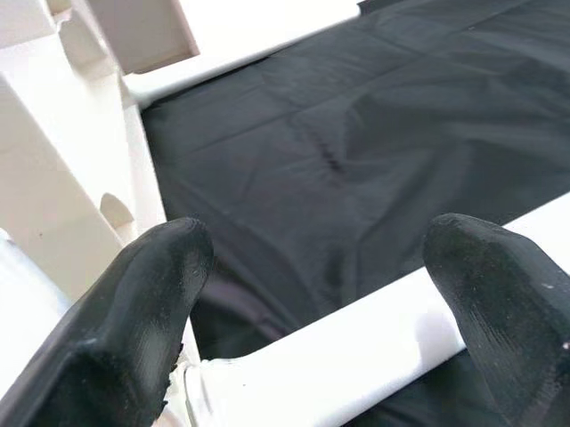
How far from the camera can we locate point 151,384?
6.7 centimetres

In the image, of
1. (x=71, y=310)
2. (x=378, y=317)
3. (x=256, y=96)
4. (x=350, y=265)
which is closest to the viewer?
(x=71, y=310)

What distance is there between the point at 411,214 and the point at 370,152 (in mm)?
77

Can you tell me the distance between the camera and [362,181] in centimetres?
23.8

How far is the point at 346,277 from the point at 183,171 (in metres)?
0.197

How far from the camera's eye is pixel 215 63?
0.463 meters

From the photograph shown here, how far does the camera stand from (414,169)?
23.3cm

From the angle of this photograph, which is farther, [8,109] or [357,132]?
[357,132]

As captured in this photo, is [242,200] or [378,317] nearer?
[378,317]

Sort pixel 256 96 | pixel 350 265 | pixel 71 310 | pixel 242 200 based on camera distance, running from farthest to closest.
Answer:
pixel 256 96 → pixel 242 200 → pixel 350 265 → pixel 71 310

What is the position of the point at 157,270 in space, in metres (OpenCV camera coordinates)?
(-0.025, 0.011, 0.070)

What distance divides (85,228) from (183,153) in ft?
0.823

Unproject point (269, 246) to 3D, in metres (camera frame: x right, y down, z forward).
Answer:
(-0.011, 0.020, 0.210)

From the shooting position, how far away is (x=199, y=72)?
1.494 feet

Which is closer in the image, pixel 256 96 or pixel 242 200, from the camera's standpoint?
pixel 242 200

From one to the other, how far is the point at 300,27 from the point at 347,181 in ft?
1.366

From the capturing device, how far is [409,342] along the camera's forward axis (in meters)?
0.124

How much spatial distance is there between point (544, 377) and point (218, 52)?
493mm

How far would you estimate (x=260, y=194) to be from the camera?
25.8 cm

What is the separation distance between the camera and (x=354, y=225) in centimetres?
20.7

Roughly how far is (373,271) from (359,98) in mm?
224

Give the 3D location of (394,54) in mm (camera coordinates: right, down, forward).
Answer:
(122, -180, 412)

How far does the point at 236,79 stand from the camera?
474 millimetres
